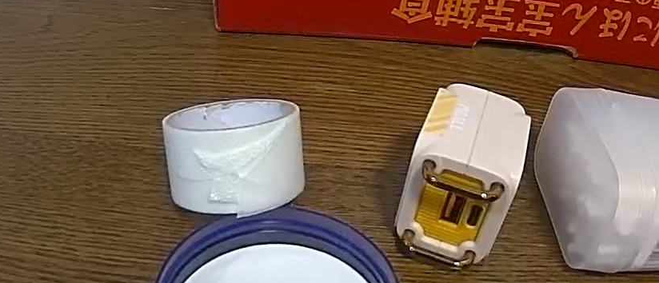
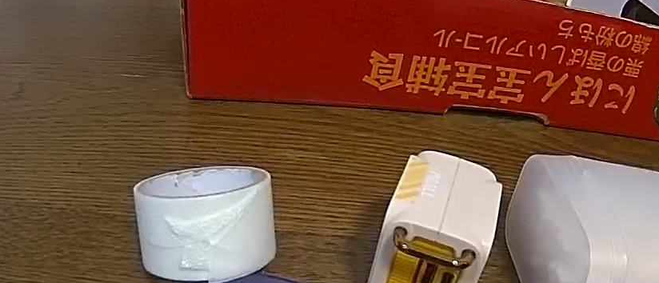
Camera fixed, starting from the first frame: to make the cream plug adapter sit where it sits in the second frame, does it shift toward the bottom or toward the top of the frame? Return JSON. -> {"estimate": "toward the bottom"}
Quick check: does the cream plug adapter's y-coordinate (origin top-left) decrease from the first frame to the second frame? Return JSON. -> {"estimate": "no"}
